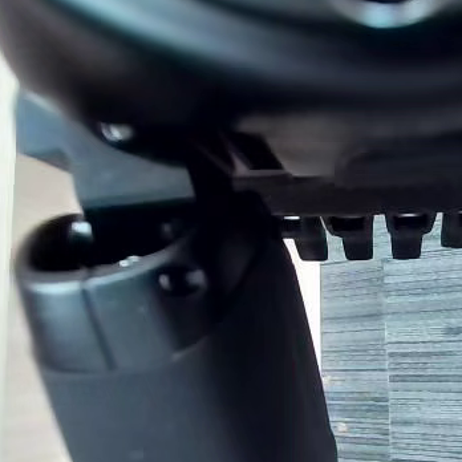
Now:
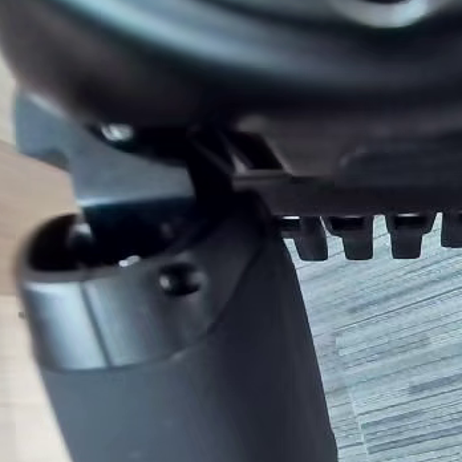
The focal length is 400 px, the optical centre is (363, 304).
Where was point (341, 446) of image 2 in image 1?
[365, 371]
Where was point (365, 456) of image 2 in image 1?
[385, 382]
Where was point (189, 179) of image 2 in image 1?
on the gripper
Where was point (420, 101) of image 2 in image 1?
on the gripper
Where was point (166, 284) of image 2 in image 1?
on the gripper
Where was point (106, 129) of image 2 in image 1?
on the gripper
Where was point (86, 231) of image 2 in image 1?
on the gripper
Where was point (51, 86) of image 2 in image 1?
on the gripper
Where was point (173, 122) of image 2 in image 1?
on the gripper
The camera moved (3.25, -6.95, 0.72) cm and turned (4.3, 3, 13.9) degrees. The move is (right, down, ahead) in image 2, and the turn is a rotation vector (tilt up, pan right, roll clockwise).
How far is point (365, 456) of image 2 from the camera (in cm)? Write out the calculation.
Match in image 1: (385, 382)
Lens distortion: small
Without the rotation = (385, 382) rotated by (-4.3, -3, -13.9) degrees = (386, 408)
Disparity in y = 408 − 456 = -48 px
Pixels from centre = 408 − 304 = 104 px
Depth = (focal length × move down − pixels from centre × move ahead) / disparity = (400 × (-6.95) − 104 × 0.72) / (-48) = (-2780 − 74.88) / (-48) = -2854.88 / (-48) = 59.5 cm
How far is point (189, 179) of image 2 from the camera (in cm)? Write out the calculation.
Match in image 1: it moves with the camera, so can't triangulate
Depth ≈ 5.0 cm
